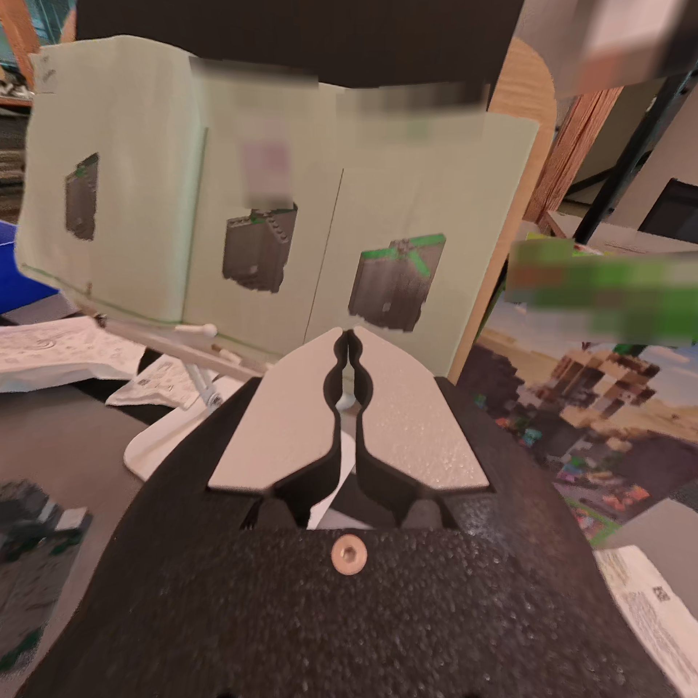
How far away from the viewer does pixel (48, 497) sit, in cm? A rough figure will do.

roughly 24 centimetres

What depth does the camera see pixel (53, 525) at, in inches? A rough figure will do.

roughly 10 inches

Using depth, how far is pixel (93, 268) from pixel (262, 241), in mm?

roughly 139 millimetres

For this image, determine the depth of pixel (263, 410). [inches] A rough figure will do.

roughly 3 inches

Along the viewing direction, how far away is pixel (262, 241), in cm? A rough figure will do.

roughly 20 centimetres

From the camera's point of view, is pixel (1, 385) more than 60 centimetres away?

no

